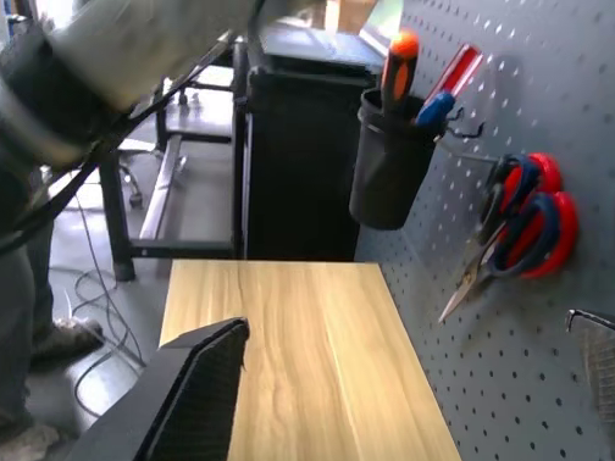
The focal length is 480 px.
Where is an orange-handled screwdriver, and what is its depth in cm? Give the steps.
Location: (400, 60)
Endpoints: (389, 112), (407, 31)
Span in the image = √((407 - 389)² + (112 - 31)²) = 83 px
Actual span ≈ 6.1 cm
Distance from the camera = focal length · actual span / span in the image = 480 · 6.1 / 83 = 35.3 cm
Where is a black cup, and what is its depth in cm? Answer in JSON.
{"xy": [392, 155], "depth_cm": 41.9}
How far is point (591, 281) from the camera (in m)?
0.289
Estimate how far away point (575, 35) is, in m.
0.308
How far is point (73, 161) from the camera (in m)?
0.258
